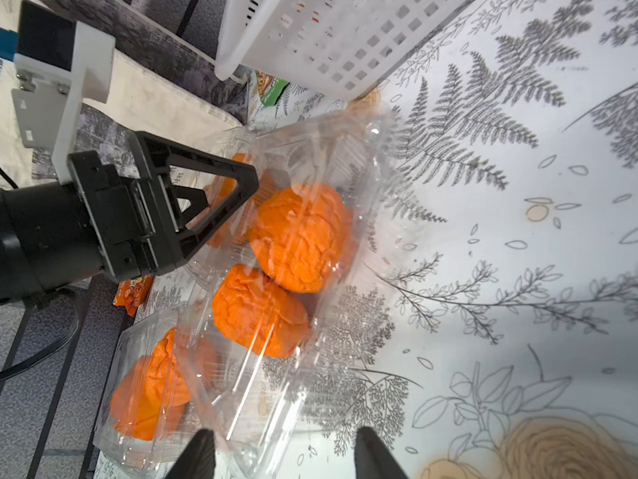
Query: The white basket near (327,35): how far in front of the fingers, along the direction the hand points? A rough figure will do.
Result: 18 cm forward.
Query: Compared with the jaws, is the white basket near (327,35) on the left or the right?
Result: Right, I think.
